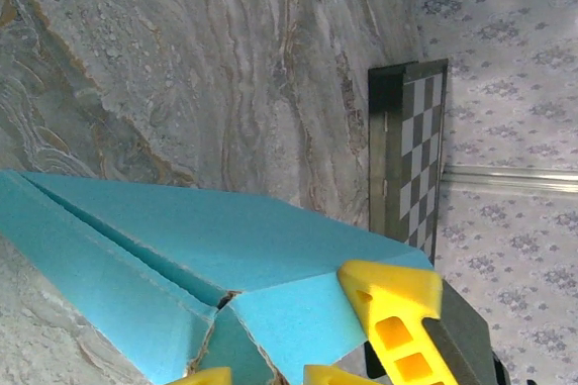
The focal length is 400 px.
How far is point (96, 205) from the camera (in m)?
0.150
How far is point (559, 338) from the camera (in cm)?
68.1
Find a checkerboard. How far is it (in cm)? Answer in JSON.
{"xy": [421, 94], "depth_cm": 48.5}
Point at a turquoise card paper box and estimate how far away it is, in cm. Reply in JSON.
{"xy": [195, 279], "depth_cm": 11.1}
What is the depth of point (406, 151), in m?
0.474
